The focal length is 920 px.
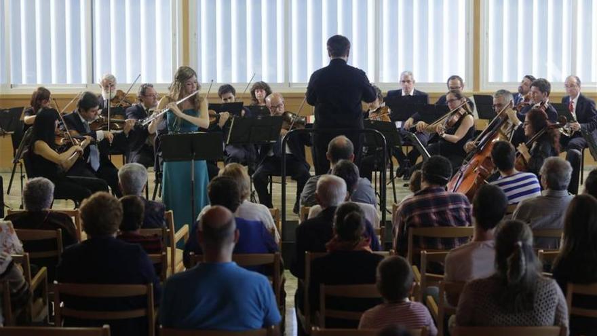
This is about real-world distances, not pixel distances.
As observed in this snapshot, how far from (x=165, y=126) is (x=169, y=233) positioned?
3929mm

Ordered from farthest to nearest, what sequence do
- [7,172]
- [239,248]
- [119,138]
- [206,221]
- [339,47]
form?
[7,172] > [119,138] > [339,47] > [239,248] > [206,221]

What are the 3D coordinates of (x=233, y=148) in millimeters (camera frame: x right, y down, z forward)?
(-650, -189, 9133)

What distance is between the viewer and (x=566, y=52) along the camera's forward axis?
12.5m

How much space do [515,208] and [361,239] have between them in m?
1.78

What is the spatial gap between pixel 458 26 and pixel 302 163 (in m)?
5.09

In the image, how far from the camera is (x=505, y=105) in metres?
8.34

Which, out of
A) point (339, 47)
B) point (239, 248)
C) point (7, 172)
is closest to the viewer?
point (239, 248)

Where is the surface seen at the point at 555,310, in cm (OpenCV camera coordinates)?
(86, 48, 309)

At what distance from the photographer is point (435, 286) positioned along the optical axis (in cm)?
450

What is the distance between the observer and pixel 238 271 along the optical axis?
3100mm

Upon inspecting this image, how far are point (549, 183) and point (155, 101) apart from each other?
551 centimetres

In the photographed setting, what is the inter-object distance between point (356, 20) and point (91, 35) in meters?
3.59

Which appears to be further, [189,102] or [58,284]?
[189,102]

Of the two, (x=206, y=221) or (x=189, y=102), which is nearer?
(x=206, y=221)

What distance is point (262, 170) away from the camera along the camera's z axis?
8.30 metres

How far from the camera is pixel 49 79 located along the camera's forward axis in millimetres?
12477

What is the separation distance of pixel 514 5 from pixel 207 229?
10.2 metres

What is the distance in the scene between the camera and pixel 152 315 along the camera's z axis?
363cm

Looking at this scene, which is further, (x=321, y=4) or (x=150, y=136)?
(x=321, y=4)

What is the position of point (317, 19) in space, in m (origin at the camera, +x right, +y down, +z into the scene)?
(0.25, -2.03, 12.54)

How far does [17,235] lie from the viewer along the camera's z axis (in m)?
4.53

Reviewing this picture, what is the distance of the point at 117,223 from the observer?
3719mm
